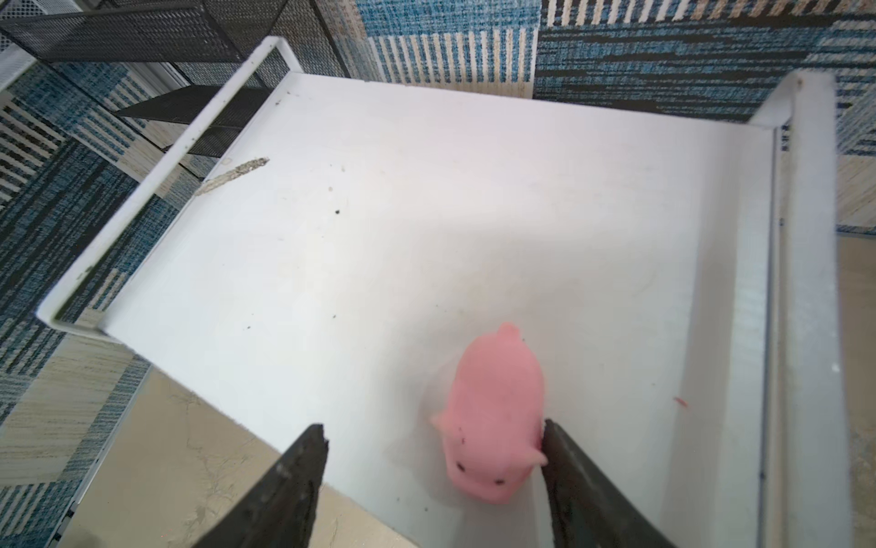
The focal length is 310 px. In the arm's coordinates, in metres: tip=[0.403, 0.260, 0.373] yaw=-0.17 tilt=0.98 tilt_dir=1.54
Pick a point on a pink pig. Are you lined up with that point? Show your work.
Pink pig: at (488, 425)
Going straight down, the gripper lands at: (440, 447)
Offset right in the picture: about 0.018 m
Offset up in the picture: about 0.005 m
Picture right, in the arm's axes = (cos(yaw), sin(yaw)) = (cos(-0.17), sin(-0.17)) = (0.986, -0.169)
Picture up, in the arm's axes = (-sin(yaw), cos(yaw)) = (0.169, 0.986)
Move = offset right * picture right + offset up * picture up = 0.018 * (0.986, -0.169) + 0.005 * (0.169, 0.986) = (0.019, 0.002) m
Goal = tip + move = (0.403, 0.260) + (0.019, 0.002) = (0.422, 0.262) m
Length of the move = sqrt(0.019^2 + 0.002^2) = 0.019 m
Lined up (within 0.02 m)? 0.019 < 0.02, so yes
